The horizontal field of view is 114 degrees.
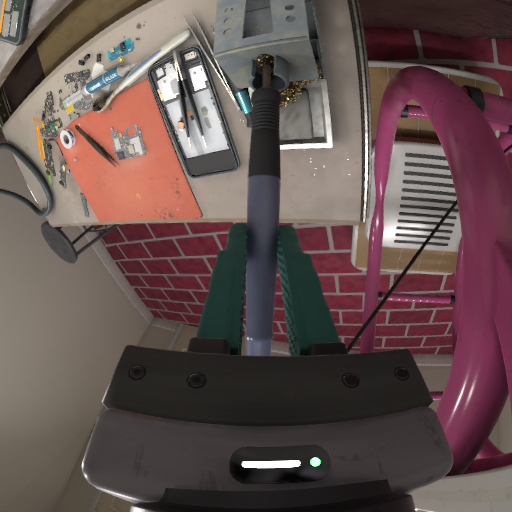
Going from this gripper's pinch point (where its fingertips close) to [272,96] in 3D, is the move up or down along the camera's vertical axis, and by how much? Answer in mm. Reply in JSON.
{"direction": "up", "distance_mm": 92}

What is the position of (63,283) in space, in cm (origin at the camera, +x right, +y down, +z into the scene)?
(-141.1, 20.1, 151.4)

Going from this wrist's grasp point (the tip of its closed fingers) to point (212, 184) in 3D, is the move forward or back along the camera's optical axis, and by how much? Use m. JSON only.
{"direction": "forward", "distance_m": 0.164}

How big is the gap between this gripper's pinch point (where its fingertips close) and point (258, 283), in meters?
0.03

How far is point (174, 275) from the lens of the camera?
5.972ft

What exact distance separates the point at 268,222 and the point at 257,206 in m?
0.01

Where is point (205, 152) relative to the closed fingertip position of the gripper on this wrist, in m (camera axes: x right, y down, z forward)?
(-0.066, -0.114, 0.128)

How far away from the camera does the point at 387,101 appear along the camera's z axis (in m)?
0.36

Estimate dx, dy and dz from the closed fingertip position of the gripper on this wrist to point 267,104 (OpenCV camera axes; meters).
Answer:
(0.003, -0.085, -0.020)

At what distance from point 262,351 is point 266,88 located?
0.570 feet

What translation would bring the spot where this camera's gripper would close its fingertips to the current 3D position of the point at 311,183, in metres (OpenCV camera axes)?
(0.061, -0.072, 0.123)

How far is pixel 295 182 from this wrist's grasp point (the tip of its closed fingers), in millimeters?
154

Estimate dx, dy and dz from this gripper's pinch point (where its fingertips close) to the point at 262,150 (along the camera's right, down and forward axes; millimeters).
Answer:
(0, -51, -18)

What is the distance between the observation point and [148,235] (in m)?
1.59

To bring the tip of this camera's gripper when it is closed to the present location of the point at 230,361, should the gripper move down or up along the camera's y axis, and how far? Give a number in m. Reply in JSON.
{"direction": "down", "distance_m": 0.039}

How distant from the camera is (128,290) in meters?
2.15

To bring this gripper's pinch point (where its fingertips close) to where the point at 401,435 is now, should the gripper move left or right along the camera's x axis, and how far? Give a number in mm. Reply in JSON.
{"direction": "right", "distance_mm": 27}

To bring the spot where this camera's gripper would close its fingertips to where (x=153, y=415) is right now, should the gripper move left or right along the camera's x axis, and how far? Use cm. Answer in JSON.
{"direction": "left", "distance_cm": 2.6}

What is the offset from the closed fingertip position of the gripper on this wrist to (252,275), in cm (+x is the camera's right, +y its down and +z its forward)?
(-0.6, 2.5, -1.1)
